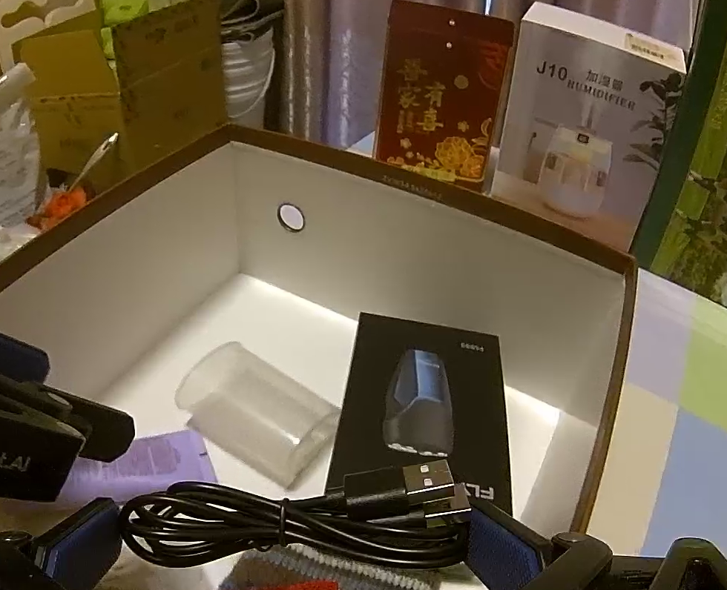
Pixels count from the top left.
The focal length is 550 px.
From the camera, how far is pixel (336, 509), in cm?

12.5 centimeters

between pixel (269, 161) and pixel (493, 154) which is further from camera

Pixel (493, 154)

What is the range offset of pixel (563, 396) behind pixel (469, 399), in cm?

5.0 centimeters

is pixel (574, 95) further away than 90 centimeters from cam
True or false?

False

